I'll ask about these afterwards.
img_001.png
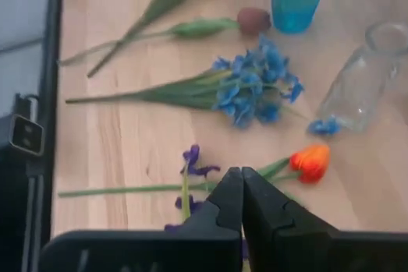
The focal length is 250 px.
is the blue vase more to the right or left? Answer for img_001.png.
right
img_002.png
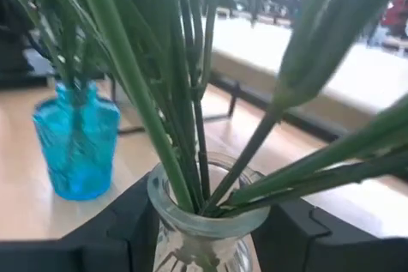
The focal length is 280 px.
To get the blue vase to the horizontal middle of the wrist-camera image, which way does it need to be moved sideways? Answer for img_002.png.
right
